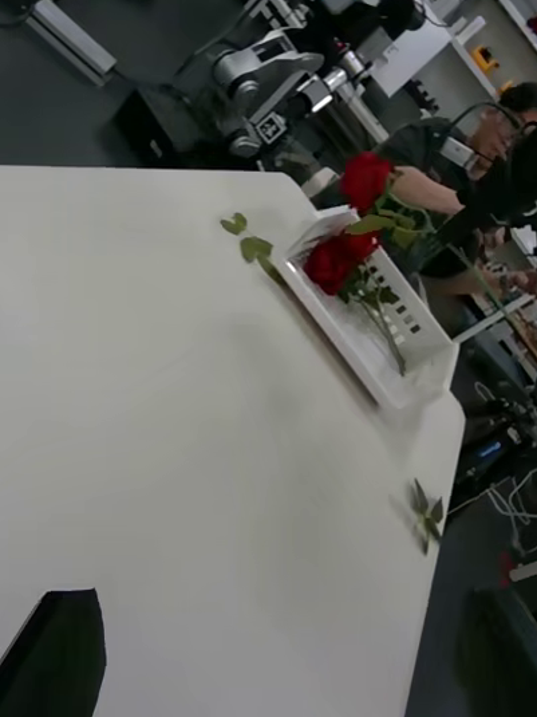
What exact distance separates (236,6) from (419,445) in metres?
5.811

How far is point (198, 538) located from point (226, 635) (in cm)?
8.5

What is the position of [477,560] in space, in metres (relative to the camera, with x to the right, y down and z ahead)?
(1.012, 0.980, 2.526)

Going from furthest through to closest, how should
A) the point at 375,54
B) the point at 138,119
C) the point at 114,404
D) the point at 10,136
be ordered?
the point at 138,119
the point at 375,54
the point at 10,136
the point at 114,404

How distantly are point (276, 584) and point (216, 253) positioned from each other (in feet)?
1.556

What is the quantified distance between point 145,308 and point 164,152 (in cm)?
185.5

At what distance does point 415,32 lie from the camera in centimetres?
267.6

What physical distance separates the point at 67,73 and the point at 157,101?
388 mm

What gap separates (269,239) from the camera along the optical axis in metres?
0.964

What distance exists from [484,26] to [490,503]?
14.871 feet

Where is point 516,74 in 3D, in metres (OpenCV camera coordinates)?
(2.404, -2.762, 4.911)

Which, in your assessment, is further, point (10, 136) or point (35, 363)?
point (10, 136)

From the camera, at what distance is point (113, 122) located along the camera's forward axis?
2.300 meters

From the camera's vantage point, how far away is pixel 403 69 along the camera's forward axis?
2.760m

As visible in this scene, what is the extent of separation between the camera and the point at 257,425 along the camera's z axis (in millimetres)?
640

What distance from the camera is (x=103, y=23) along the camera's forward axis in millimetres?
2791

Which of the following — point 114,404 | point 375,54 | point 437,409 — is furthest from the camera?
point 375,54

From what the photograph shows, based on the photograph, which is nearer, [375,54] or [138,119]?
[375,54]

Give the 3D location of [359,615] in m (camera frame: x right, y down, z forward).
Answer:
(0.102, 0.288, 0.589)

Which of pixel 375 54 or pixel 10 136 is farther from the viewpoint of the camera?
pixel 375 54

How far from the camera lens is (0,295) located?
1.555 feet

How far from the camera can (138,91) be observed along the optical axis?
2.245 metres

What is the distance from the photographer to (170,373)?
1.901 ft
